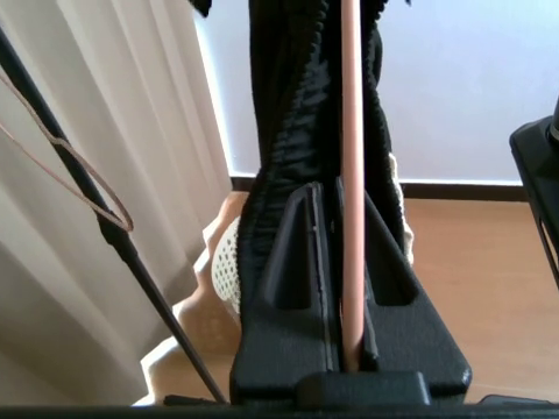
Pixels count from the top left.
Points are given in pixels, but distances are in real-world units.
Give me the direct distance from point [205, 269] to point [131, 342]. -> Just about 47.1 centimetres.
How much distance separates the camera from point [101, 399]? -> Somewhere near 103.3 centimetres.
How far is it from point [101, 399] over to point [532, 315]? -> Around 135.0 centimetres, point to point.
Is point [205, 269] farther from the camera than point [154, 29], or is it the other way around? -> Point [205, 269] lies farther out.
